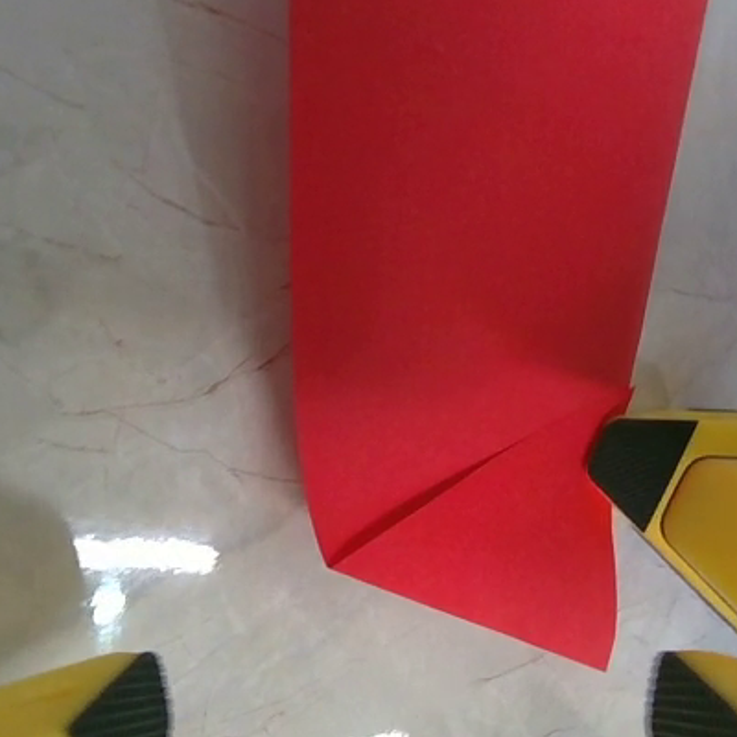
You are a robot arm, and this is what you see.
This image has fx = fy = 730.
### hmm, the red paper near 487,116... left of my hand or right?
right

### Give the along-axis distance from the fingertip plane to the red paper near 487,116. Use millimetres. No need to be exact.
55 millimeters

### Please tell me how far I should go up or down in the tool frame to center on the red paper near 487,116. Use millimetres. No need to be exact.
up 65 millimeters

